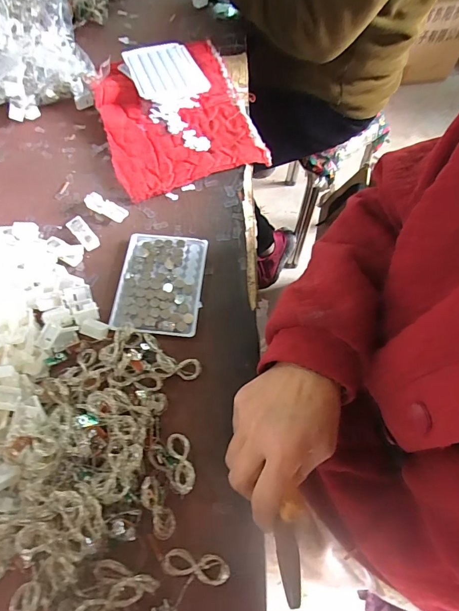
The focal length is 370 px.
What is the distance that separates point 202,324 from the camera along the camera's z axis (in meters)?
0.408

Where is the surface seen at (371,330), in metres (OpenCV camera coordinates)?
(0.114, 0.020, 0.303)

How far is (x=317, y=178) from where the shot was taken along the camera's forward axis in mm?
921

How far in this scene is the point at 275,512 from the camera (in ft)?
0.893

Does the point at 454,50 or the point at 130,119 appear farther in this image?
the point at 454,50

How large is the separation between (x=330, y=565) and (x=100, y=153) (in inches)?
23.56

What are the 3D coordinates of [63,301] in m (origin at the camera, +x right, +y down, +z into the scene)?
(-0.184, -0.005, 0.409)

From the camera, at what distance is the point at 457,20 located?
5.002 feet

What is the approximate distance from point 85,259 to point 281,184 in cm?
118.0

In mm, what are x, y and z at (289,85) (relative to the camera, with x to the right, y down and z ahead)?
(119, -441, 746)

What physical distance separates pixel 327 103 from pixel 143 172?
19.05 inches

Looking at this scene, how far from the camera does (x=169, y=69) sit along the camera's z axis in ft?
1.902

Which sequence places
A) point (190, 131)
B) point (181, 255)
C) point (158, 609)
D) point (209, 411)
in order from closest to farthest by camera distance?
point (158, 609) < point (209, 411) < point (181, 255) < point (190, 131)

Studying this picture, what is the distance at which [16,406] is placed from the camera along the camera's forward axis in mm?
335

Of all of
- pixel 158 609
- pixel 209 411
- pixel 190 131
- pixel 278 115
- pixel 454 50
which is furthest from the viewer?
pixel 454 50

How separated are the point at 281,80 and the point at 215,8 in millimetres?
186

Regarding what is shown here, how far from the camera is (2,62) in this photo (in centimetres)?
49.1

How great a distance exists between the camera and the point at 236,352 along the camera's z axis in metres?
0.399

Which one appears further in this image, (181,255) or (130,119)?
(130,119)

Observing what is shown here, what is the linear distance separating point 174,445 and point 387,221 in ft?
0.940

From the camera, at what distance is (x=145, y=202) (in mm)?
487

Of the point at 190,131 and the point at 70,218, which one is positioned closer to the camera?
the point at 70,218

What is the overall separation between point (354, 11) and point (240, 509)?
2.284ft
